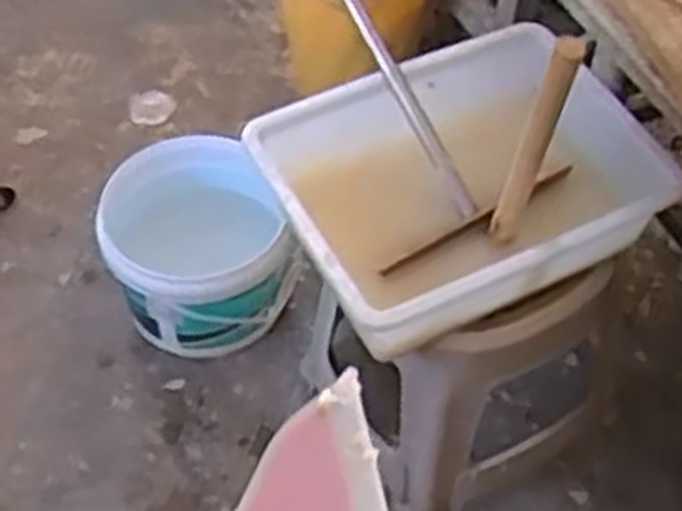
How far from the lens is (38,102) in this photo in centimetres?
168.7

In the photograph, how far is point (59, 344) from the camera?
1429mm

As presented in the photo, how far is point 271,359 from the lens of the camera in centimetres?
137.8

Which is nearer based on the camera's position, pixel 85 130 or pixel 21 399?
pixel 21 399

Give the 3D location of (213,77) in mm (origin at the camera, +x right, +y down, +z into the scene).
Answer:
(-198, -275, 1699)

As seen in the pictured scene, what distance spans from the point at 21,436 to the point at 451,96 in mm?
649

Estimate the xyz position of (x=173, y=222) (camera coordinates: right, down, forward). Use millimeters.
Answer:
(-199, -40, 1325)

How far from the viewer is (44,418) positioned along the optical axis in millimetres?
1363

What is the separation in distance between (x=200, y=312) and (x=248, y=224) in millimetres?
125

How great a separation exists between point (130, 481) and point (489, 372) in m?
0.476

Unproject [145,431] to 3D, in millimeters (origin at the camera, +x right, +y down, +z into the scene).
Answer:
(-232, 209, 1338)

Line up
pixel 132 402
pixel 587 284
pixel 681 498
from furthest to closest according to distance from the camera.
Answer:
1. pixel 132 402
2. pixel 681 498
3. pixel 587 284

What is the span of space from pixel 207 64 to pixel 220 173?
0.410 meters

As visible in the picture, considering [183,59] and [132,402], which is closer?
[132,402]

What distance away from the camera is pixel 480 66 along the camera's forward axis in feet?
3.643

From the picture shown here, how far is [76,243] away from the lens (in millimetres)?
1502

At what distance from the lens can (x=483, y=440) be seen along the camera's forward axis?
1354mm

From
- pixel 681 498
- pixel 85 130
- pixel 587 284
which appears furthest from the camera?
pixel 85 130

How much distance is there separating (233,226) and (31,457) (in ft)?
1.165

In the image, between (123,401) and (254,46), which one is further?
(254,46)

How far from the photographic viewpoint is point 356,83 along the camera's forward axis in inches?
42.60

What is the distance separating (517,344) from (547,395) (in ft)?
1.115

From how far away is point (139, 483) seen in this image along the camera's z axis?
1.291 meters
